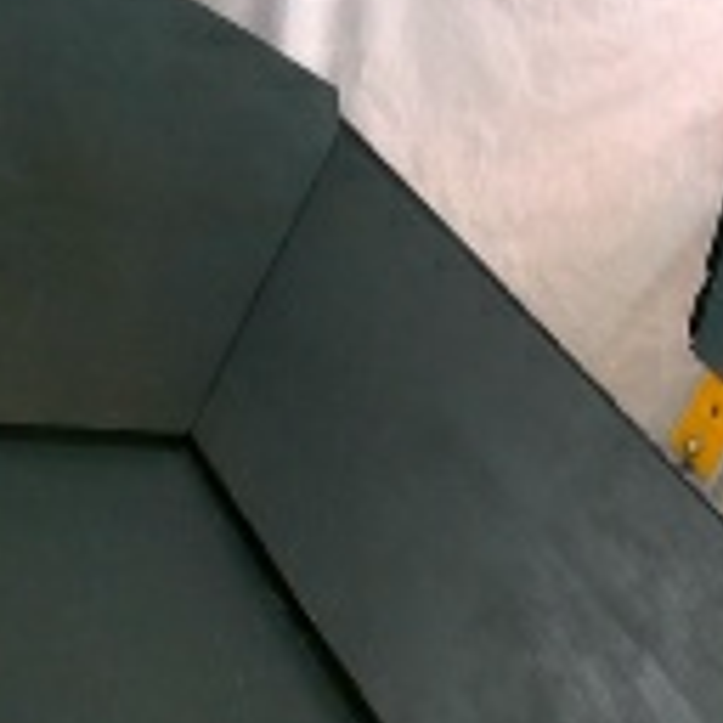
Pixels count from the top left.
Operator: When you look at this photo, can you tell me which of the two, the surface at (703, 177) or the surface at (302, 59), is positioned farther away from the camera that took it?
Robot: It would be the surface at (302, 59).
Operator: When you look at this photo, can you tell me which of the two, the surface at (347, 251) or the surface at (652, 556), is positioned farther away from the camera that took it?
Robot: It would be the surface at (347, 251).
Operator: From the surface at (347, 251), how far is the surface at (302, 59), in centimeters?
Robot: Roughly 28.7 cm.
Operator: Quick one: depth of the surface at (330, 629), in centimeters?
Robot: About 46.6 cm from the camera.
Operator: How far is the surface at (127, 403) from where the picture was taken, in centimeters?
Robot: I'd estimate 49.8 cm.
Operator: How far into the scene is the surface at (590, 590), counting from the camera, in centimeters?
Robot: Somewhere near 46.5 cm.
Operator: What distance is there between the surface at (590, 590) and the surface at (703, 177), in centimeters?
Robot: Approximately 24.7 cm.
